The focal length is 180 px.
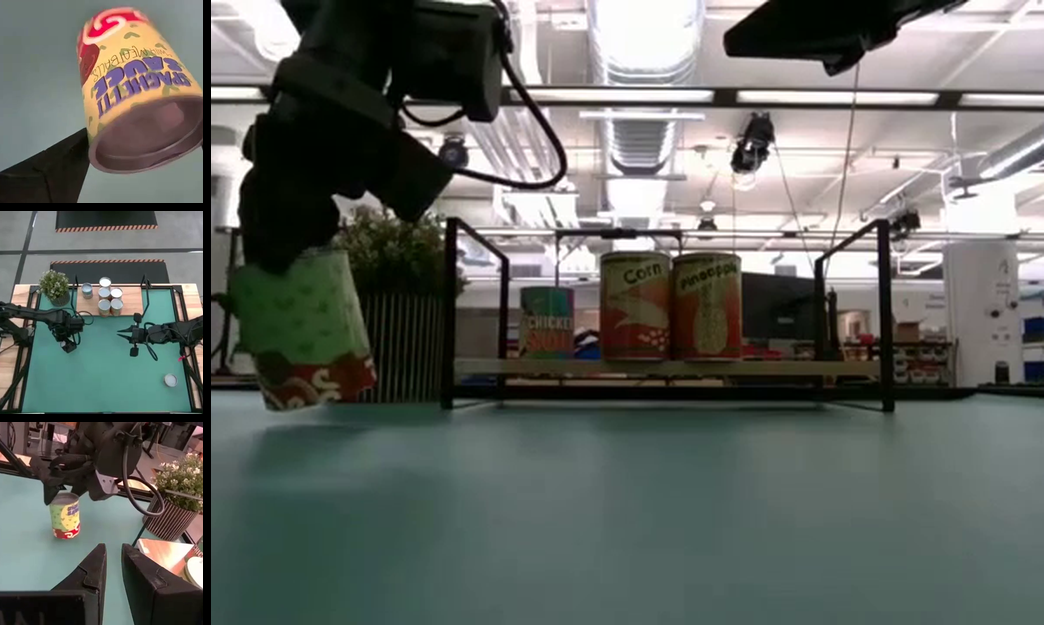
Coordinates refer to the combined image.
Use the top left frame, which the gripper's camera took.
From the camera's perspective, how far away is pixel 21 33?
0.465 feet

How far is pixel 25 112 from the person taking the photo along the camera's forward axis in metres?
0.17

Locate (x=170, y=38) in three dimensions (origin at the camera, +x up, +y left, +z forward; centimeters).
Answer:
(5.4, -5.8, 14.7)

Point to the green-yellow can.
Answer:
[143, 96]

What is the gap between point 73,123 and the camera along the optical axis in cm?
18.3

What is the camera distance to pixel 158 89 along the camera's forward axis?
2.64 inches

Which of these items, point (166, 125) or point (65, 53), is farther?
point (65, 53)

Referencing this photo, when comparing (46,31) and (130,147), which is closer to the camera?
(130,147)

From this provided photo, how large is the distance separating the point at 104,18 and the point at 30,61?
0.241ft

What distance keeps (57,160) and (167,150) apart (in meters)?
0.06

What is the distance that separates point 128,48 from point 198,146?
64 mm

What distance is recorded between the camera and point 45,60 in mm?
152

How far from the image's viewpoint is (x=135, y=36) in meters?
0.09

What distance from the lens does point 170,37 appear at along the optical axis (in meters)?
0.15

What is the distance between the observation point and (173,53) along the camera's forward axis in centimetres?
8.7

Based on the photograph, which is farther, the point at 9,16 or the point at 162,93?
the point at 9,16

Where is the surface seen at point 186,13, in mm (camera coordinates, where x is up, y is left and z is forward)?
(71, -68, 138)

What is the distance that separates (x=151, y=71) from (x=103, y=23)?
49 millimetres
